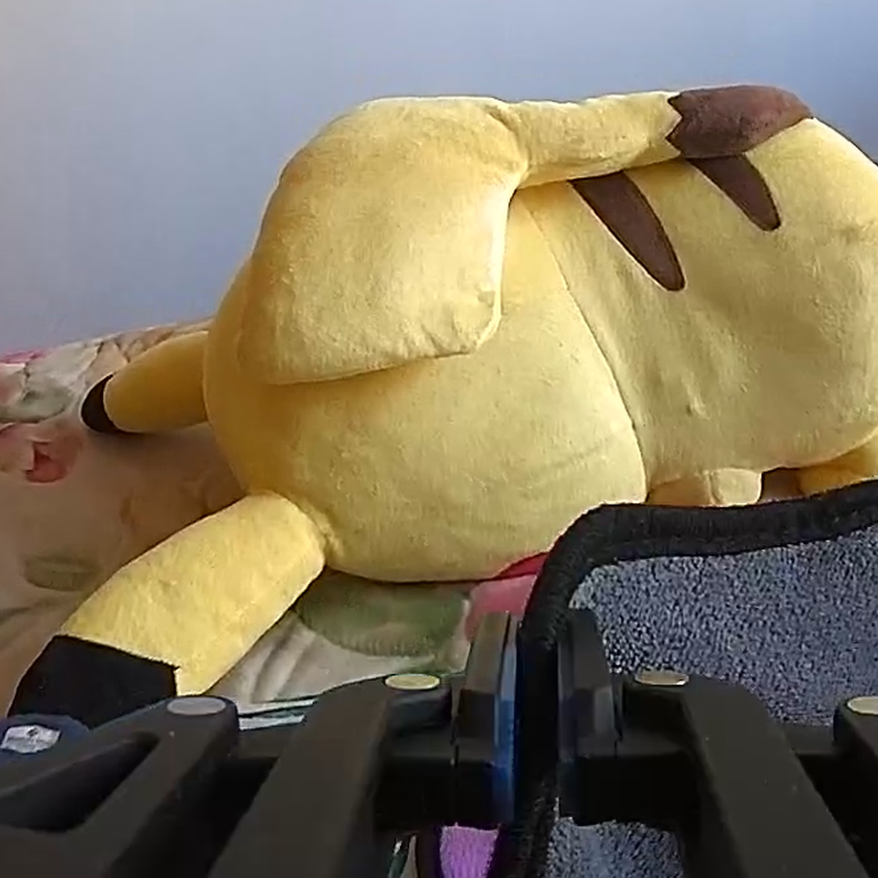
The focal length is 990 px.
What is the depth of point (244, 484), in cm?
43.1
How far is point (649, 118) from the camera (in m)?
0.447
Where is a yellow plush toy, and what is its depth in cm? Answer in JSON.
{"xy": [486, 321], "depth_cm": 40.5}
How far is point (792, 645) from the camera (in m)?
0.159
